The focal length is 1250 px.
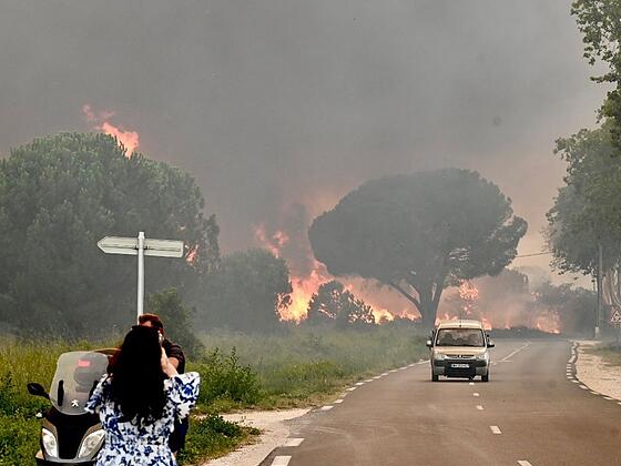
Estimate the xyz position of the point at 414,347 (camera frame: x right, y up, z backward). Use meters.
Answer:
(6.10, -6.75, -73.44)

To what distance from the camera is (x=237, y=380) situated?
1075 inches

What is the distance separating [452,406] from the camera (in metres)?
26.6

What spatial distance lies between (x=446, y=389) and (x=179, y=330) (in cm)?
1801

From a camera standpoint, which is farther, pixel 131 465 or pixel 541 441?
pixel 541 441

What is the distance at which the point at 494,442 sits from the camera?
1845 centimetres

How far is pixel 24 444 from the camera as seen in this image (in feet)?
49.4

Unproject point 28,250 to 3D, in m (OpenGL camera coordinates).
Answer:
(-16.00, -0.97, -70.56)

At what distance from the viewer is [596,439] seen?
18603 millimetres

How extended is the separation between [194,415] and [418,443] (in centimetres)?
589

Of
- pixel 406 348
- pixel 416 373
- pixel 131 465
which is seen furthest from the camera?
pixel 406 348

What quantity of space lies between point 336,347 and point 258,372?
28.7 m

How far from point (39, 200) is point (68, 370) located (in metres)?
62.6

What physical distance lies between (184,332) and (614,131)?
19.1 m

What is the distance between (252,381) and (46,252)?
45329mm

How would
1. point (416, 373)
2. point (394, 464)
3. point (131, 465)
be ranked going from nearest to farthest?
1. point (131, 465)
2. point (394, 464)
3. point (416, 373)

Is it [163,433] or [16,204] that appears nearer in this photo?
[163,433]

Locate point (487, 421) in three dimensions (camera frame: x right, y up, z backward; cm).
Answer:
(320, -340, -2259)

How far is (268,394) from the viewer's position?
3003 centimetres

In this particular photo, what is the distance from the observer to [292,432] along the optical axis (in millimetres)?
20473

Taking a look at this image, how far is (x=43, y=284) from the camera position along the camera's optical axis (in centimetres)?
7026

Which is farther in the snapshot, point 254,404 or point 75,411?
point 254,404

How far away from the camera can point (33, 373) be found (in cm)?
2286
